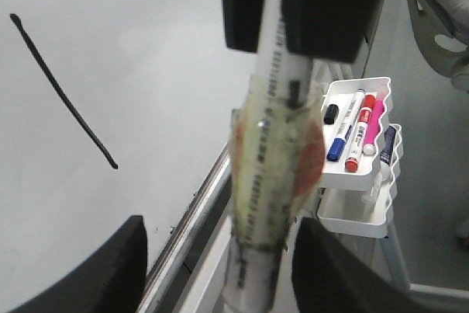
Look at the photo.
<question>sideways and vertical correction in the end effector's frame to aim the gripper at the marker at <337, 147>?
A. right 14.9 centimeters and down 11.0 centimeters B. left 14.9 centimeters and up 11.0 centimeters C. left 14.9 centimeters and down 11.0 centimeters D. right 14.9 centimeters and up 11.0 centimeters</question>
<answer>A</answer>
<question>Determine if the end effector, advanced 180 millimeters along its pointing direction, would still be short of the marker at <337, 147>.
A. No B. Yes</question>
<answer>B</answer>
